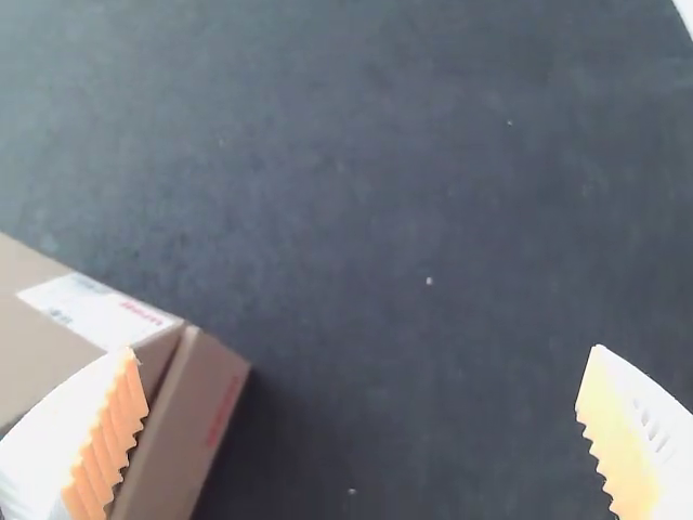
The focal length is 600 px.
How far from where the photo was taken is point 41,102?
1.476 feet

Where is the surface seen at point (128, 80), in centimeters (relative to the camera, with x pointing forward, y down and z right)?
(44.0, -16.0, -18.8)

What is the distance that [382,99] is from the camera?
0.399 m

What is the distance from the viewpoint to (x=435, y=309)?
0.340 m

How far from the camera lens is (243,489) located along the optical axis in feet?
1.028

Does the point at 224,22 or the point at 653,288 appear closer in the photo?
the point at 653,288

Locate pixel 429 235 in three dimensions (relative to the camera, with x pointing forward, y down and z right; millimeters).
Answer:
(357, -22, 45)

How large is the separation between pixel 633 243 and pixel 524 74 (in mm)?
148

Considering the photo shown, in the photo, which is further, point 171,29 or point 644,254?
point 171,29

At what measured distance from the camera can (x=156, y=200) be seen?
390 millimetres

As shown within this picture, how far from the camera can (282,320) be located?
1.141 ft

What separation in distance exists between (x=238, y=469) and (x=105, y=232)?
191mm

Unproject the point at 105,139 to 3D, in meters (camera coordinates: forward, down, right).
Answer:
(0.419, -0.105, -0.194)

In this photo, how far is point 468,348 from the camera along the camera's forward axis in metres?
0.329

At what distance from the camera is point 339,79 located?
1.345ft

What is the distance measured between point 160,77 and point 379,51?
17.6cm

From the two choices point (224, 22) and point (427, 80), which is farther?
point (224, 22)

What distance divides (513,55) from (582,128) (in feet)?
0.258

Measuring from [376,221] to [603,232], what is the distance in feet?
0.473

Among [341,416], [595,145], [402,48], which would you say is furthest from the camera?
[402,48]

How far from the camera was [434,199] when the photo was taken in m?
0.365

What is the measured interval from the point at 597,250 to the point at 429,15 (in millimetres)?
227

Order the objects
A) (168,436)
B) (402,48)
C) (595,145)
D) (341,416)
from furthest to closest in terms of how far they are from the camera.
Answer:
1. (402,48)
2. (595,145)
3. (341,416)
4. (168,436)
